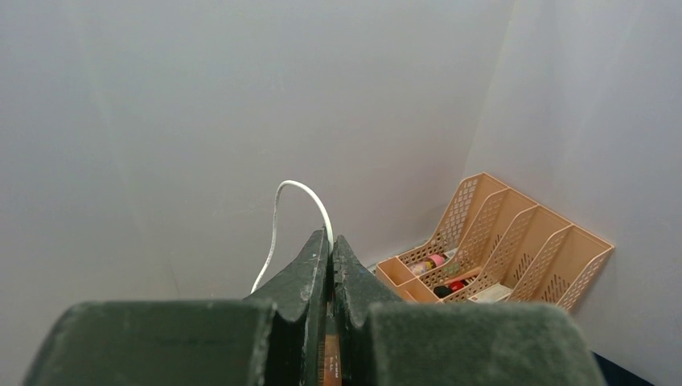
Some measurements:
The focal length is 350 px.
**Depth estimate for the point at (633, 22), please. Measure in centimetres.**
Its depth is about 57.8 centimetres.

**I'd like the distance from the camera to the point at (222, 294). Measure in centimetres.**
77.6 centimetres from the camera.

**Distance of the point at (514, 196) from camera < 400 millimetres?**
no

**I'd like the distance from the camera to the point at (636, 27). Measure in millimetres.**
Roughly 576 millimetres from the viewpoint.

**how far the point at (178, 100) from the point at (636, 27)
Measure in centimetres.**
Approximately 76.0 centimetres.

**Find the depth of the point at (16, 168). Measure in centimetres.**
Looks like 47.6 centimetres.

